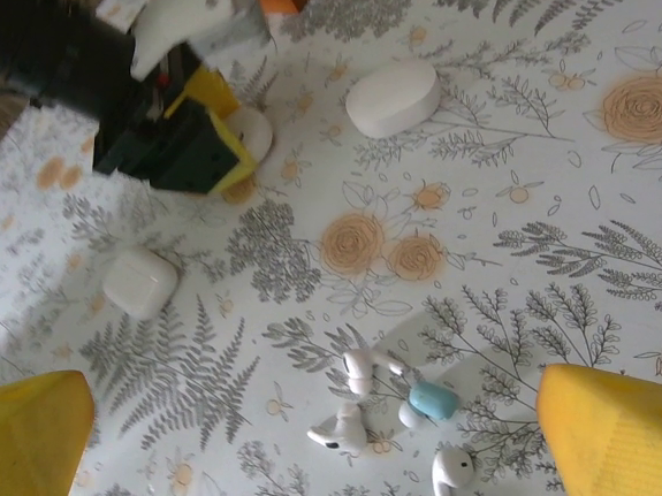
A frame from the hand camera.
<question>Asked which side of the white oval pebble near (395, 99) the white squarish pebble near (139, 280) is on, which answer would be a lie, right or left?</question>
<answer>right</answer>
<question>Suppose the white oval pebble near (395, 99) gets towed away from the white squarish pebble near (139, 280). Which side of the white oval pebble near (395, 99) is at the back, right or left?</question>
<answer>left</answer>
